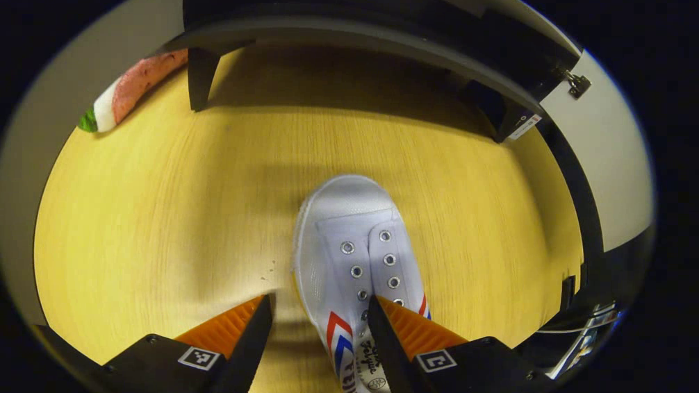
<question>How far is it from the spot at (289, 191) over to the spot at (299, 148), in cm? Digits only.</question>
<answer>5.4</answer>
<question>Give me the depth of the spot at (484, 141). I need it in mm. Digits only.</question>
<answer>300</answer>
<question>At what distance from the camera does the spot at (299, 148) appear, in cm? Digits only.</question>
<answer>20.9</answer>
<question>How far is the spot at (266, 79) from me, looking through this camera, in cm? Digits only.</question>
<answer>25.2</answer>
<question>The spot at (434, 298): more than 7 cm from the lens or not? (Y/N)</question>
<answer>Y</answer>
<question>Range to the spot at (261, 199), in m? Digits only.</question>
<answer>0.177</answer>
